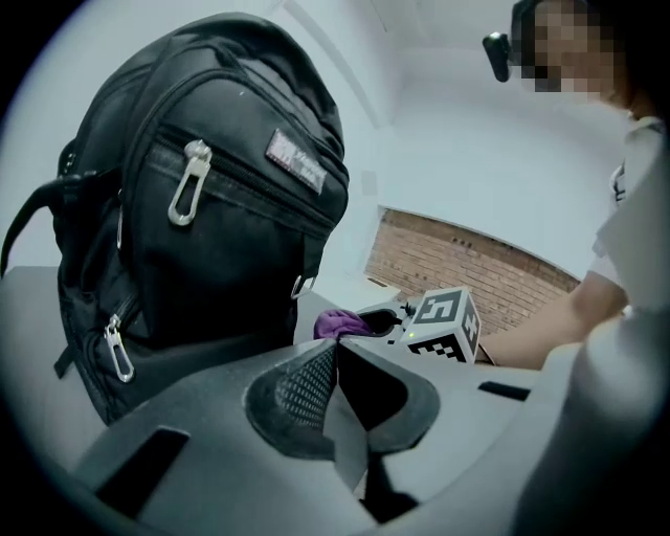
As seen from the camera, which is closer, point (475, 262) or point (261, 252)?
point (261, 252)

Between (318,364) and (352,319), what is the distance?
18.6 cm

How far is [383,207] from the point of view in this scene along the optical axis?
144.6cm

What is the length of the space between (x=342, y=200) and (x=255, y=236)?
0.12m

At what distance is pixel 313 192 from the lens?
13.3 cm

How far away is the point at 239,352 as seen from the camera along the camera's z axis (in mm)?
142

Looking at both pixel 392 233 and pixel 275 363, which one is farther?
pixel 392 233

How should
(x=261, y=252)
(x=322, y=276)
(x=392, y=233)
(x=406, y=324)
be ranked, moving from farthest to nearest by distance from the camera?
(x=392, y=233)
(x=322, y=276)
(x=406, y=324)
(x=261, y=252)

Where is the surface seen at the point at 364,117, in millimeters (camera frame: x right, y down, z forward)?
(256, -1214, 1035)

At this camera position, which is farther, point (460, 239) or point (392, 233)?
point (392, 233)

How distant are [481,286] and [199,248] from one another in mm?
1662

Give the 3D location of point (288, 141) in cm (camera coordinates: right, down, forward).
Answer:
(-3.5, -9.2, 10.0)

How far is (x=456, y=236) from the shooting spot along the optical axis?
3.861ft

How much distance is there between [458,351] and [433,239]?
1433mm

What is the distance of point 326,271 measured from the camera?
1.11 metres

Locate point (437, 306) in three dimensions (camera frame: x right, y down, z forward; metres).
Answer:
(0.119, 0.051, 0.161)

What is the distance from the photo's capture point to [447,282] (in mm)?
1214

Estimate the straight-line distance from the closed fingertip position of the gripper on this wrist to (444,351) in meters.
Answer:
0.11

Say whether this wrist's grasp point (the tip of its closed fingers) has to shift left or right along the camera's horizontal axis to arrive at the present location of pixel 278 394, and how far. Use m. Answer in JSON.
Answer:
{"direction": "left", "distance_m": 0.031}

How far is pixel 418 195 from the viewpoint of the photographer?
4.034 feet

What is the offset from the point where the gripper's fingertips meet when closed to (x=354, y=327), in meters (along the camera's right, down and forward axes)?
(0.026, 0.056, 0.144)

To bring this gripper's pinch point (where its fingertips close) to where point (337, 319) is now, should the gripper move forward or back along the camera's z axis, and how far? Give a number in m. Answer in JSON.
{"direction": "forward", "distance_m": 0.142}

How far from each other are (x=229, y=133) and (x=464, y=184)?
5.222ft

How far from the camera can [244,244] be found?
0.10 metres

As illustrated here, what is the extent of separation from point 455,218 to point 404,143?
2.851 ft

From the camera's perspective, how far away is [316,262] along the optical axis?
16.6 centimetres

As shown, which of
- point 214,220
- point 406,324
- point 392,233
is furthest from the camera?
point 392,233
